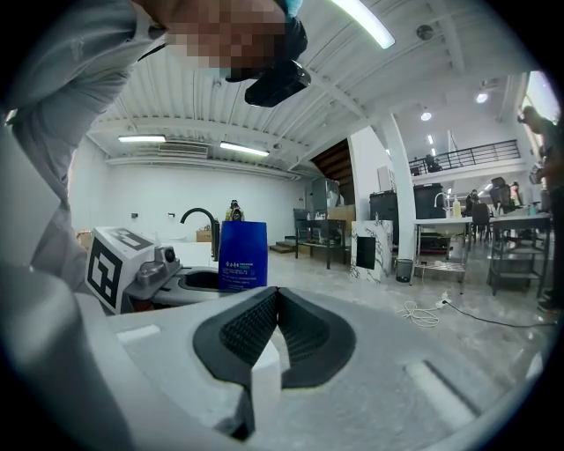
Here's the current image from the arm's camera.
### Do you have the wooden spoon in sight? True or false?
False.

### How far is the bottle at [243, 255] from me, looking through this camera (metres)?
0.13

